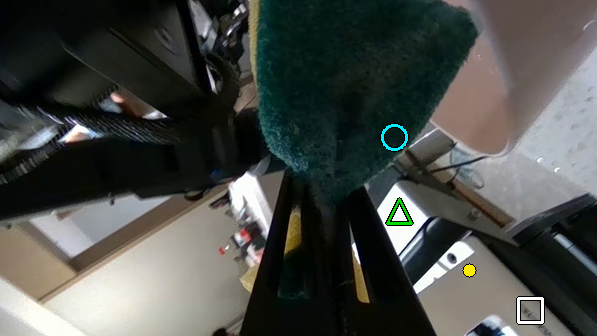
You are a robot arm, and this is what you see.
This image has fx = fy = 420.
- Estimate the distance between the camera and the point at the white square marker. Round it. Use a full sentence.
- The z-distance from the camera to the point at the white square marker is 36 centimetres.
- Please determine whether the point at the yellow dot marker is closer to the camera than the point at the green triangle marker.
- yes
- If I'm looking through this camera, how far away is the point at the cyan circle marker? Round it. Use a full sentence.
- The distance between the camera and the point at the cyan circle marker comes out to 10 centimetres.
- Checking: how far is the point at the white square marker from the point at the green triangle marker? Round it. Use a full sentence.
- The distance from the point at the white square marker to the point at the green triangle marker is 15 centimetres.
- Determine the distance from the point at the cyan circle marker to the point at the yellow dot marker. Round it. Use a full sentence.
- The distance from the point at the cyan circle marker to the point at the yellow dot marker is 32 centimetres.
